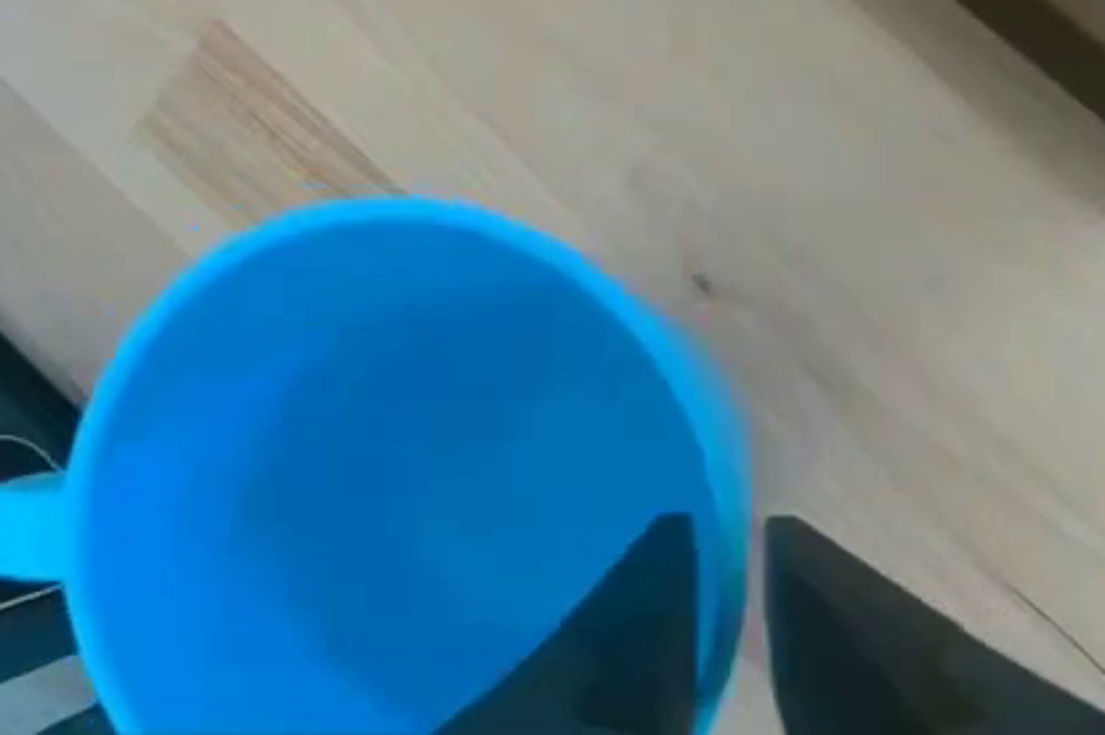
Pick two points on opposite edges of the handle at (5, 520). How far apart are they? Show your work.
Physical size: about 1.4 cm
Opposite edges: (3, 484), (10, 576)
Size in the image = sqrt((10 - 3)^2 + (576 - 484)^2) = 92 px
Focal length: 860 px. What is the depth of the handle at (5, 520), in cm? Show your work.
Depth = focal length * physical size / size in the image = 860 * 1.4 / 92 = 13.1 cm
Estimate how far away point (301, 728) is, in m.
0.124
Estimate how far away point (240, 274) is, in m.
0.107
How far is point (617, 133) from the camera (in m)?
0.189
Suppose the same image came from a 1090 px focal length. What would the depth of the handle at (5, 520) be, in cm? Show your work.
Depth = focal length * physical size / size in the image = 1090 * 1.4 / 92 = 16.6 cm
